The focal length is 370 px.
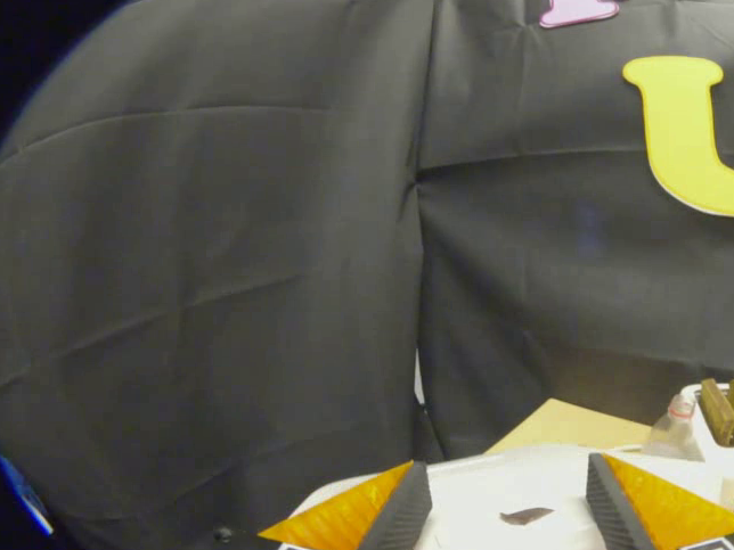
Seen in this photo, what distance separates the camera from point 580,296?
0.500 metres

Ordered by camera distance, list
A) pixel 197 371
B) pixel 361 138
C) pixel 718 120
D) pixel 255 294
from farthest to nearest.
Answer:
pixel 361 138, pixel 255 294, pixel 197 371, pixel 718 120

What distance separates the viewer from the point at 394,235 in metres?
0.751

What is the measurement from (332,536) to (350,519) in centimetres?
1.2

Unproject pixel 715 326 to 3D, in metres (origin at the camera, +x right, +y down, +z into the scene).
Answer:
(0.468, 0.074, 0.324)

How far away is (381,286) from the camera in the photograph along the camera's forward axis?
2.421 feet

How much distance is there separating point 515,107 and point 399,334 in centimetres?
56.8

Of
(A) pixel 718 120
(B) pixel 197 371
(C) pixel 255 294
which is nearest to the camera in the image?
(A) pixel 718 120

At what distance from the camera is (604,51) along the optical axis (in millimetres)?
406

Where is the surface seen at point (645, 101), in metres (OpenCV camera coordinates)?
(0.355, -0.302, 0.351)

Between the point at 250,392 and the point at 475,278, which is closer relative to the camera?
the point at 250,392

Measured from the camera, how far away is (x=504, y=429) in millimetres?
694

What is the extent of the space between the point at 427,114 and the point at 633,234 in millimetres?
541

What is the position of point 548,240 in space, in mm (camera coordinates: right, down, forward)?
(295, -69, 544)

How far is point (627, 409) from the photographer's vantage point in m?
0.455

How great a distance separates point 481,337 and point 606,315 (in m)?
0.274

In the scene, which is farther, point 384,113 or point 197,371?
point 384,113

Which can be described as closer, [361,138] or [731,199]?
[731,199]

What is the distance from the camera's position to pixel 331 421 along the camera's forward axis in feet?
2.167

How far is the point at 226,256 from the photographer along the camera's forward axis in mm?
546

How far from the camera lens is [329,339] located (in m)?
0.664

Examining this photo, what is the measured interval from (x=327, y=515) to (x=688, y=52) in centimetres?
68.4

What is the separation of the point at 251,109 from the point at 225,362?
450 mm
